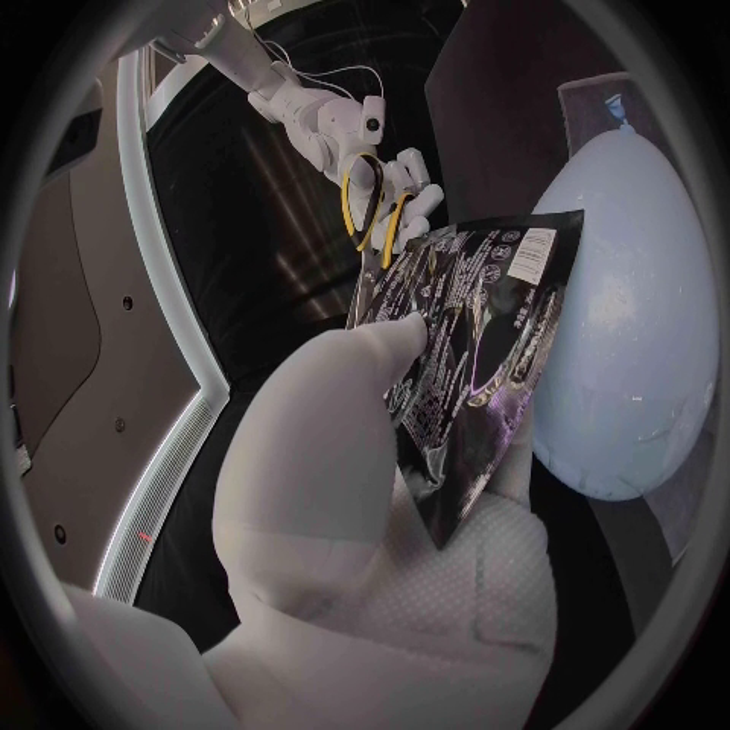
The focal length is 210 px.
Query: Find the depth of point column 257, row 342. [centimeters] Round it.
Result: 129 cm
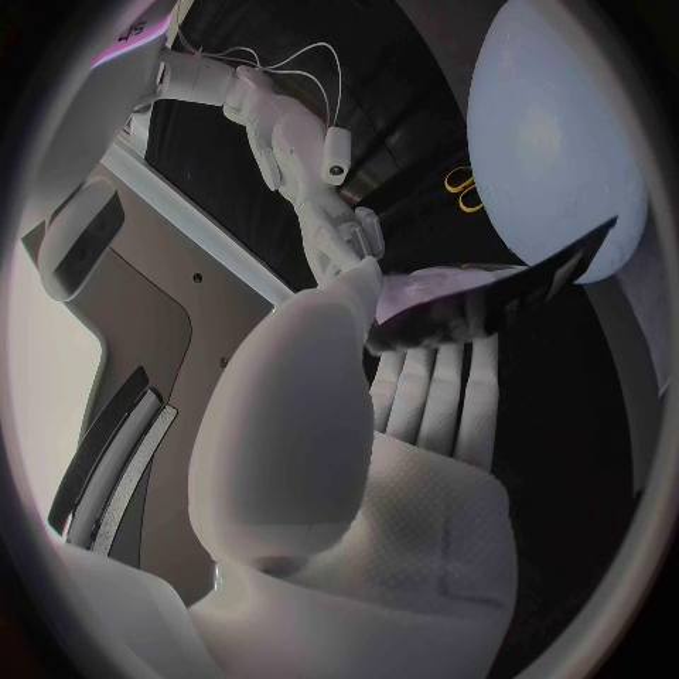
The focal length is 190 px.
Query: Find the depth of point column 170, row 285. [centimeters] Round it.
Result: 102 cm
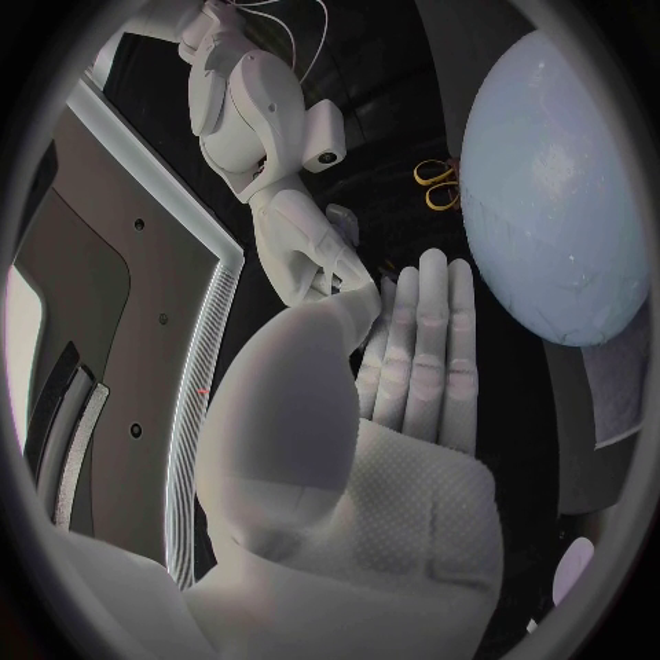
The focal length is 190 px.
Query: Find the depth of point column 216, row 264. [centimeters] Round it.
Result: 134 cm
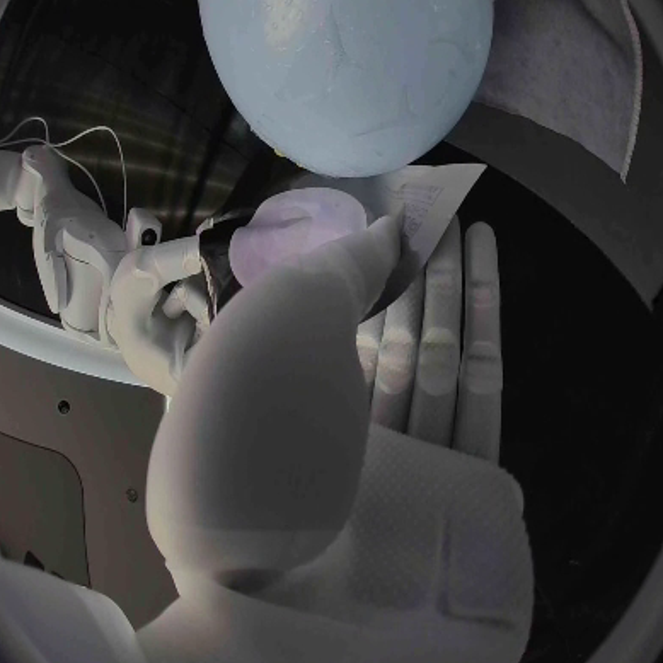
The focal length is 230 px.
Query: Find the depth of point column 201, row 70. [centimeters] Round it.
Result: 67 cm
